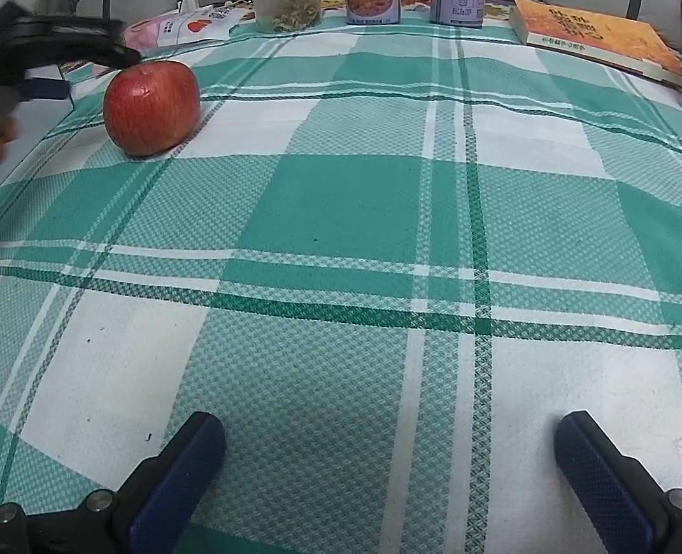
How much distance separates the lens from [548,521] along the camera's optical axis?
8.1 centimetres

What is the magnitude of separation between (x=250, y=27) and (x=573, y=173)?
45.1 cm

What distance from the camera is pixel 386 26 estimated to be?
0.372 m

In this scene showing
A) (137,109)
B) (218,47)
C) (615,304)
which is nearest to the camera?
(615,304)

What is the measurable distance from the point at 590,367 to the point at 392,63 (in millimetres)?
275

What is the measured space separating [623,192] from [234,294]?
19.6 centimetres

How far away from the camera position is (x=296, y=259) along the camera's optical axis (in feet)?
0.504

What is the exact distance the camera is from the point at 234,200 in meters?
0.183

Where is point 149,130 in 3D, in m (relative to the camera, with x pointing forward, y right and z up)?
(0.206, -0.117, 0.089)

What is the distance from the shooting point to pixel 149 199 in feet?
0.639

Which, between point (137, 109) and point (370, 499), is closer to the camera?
point (370, 499)

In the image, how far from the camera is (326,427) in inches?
4.29

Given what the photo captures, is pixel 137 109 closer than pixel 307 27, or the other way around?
pixel 137 109

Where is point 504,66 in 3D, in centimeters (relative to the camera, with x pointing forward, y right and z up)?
(27.7, 13.2, 18.2)

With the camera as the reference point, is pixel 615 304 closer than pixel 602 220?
Yes

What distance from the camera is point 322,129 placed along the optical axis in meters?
0.219

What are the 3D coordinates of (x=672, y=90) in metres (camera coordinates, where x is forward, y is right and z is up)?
(0.277, 0.352, 0.218)

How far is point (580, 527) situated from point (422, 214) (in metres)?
0.132

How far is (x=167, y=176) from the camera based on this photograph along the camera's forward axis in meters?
0.207

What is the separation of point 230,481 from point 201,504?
0.040 ft

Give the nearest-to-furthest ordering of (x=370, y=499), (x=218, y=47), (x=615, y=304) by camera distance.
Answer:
(x=370, y=499) < (x=615, y=304) < (x=218, y=47)

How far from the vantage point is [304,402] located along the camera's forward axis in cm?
11.5

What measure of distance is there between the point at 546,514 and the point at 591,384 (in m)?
0.046
